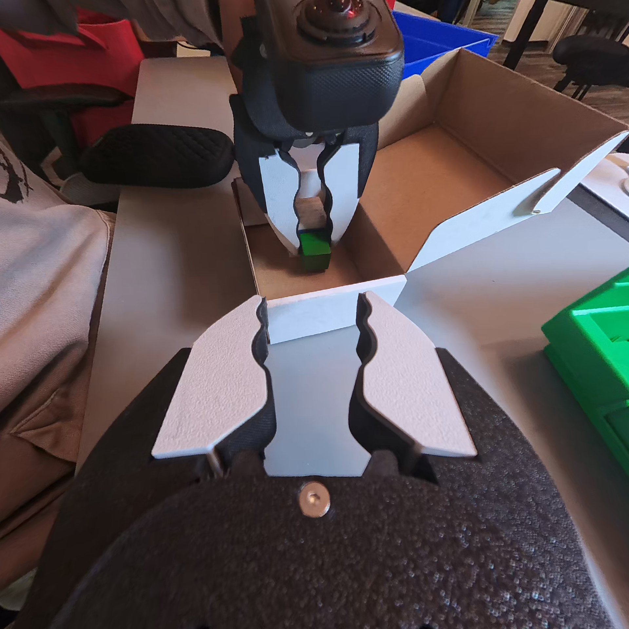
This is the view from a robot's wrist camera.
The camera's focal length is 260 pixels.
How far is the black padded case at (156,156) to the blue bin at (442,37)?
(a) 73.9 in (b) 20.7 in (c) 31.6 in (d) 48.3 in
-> (b) 20.7 in
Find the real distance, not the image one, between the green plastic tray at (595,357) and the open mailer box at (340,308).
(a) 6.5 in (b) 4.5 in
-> (a) 6.5 in
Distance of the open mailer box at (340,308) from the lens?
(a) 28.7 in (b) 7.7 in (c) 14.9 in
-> (b) 7.7 in
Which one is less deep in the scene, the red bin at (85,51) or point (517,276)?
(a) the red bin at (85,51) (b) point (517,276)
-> (b) point (517,276)
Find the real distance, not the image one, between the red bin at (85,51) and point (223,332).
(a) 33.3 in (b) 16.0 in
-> (a) 33.3 in
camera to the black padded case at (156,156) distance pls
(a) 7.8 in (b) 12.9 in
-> (b) 12.9 in
